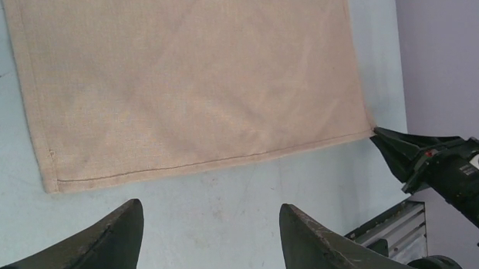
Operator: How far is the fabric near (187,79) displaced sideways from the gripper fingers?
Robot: For the fabric: 2.4 cm to the left.
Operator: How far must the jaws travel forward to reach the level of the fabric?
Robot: 21.2 cm ahead.
